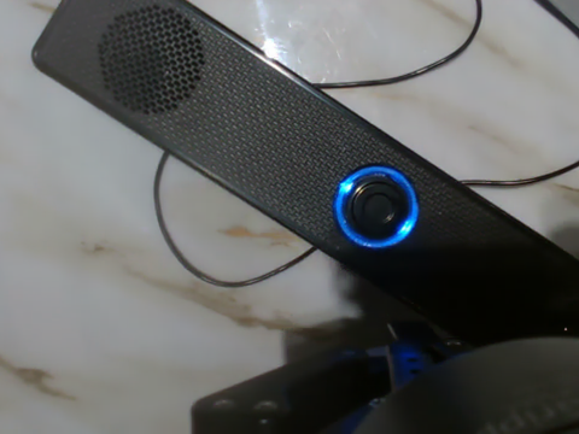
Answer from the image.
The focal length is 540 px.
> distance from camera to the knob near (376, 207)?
235 millimeters
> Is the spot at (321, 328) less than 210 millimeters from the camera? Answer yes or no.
no
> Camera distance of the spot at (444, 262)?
236 millimeters
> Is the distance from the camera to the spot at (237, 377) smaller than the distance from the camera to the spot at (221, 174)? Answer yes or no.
no
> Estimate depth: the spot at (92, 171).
298 millimeters
